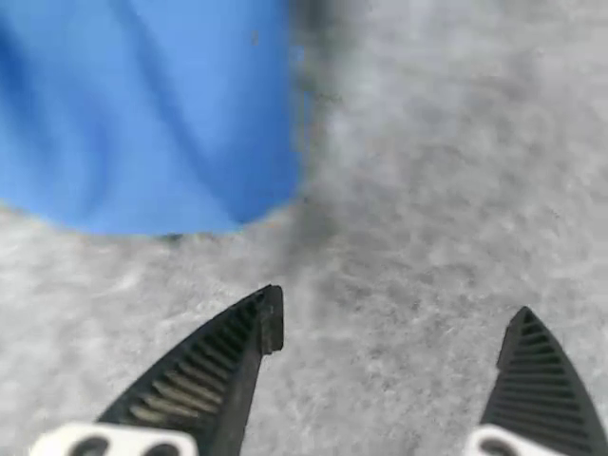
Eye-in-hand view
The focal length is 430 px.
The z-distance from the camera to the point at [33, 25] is 11 cm.
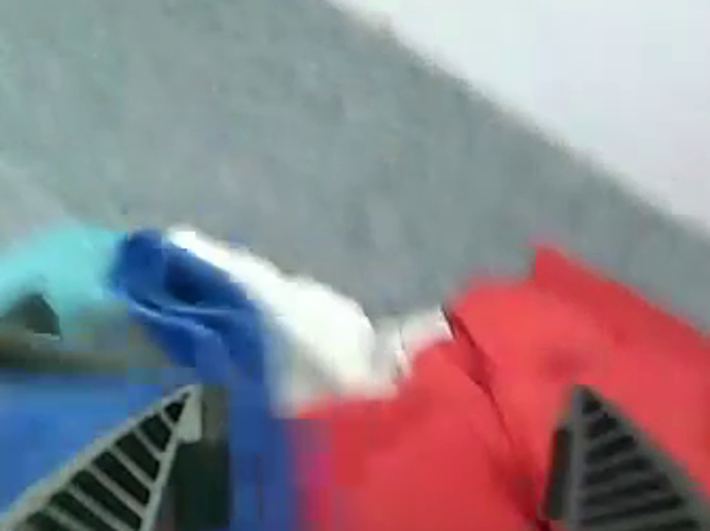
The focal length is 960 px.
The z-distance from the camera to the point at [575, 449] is 12 cm.
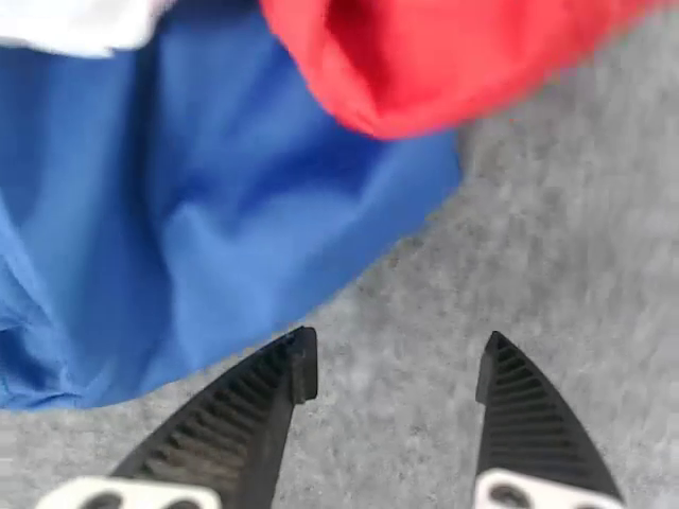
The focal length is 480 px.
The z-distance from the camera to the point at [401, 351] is 17 cm.
